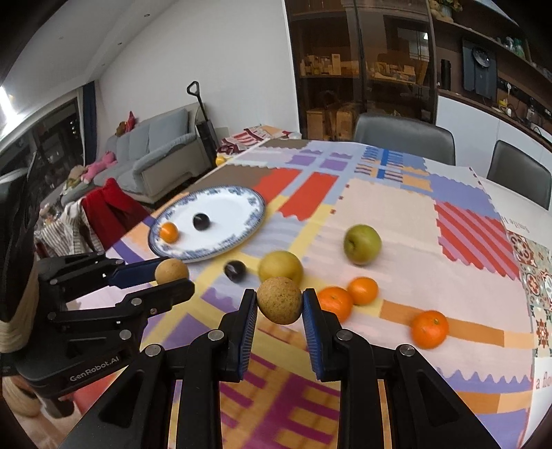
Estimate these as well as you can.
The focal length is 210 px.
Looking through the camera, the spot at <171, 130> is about 189 centimetres away.
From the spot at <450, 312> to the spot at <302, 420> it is 20 centimetres.
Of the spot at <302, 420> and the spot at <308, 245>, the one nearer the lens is the spot at <302, 420>.
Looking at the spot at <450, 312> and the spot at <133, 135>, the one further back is the spot at <133, 135>.
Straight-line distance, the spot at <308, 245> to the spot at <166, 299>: 21 centimetres.
